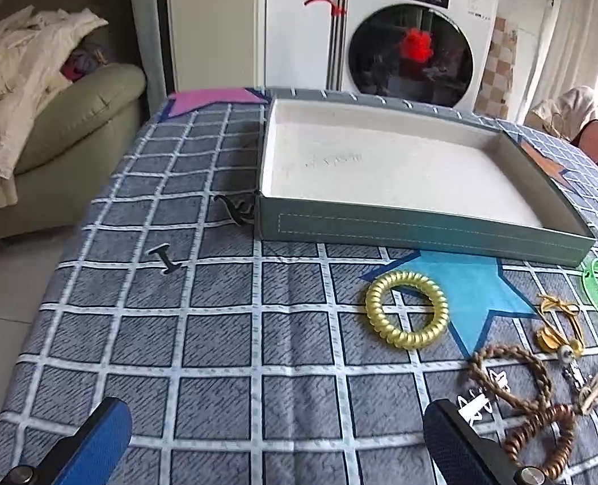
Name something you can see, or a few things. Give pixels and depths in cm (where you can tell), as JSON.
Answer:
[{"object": "yellow coil ring", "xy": [406, 317]}, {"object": "shallow teal tray", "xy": [420, 230], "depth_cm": 22.8}, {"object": "green armchair", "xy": [46, 151], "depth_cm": 72.4}, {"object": "brown braided bracelet", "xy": [514, 383]}]

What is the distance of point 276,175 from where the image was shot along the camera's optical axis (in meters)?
0.298

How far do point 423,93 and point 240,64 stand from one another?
0.717m

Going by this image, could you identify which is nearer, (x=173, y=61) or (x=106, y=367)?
(x=106, y=367)

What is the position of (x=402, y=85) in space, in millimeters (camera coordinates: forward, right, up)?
(1233, 404, 625)

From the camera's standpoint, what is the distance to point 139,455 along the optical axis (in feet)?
0.416

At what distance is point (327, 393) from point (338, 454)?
1.24 inches

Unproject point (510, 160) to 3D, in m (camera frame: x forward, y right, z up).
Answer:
(0.363, 0.256, 0.109)

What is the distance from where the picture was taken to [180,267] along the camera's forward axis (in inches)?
8.55

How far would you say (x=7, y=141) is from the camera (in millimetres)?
630

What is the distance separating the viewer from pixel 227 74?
988mm

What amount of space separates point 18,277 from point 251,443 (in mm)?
1158

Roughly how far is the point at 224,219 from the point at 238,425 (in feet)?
0.496

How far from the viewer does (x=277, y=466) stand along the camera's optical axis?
5.09 inches

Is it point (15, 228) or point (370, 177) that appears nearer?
point (370, 177)

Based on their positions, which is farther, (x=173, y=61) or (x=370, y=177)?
(x=173, y=61)

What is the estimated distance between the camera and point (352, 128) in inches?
15.23

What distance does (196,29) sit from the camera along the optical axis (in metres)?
0.879
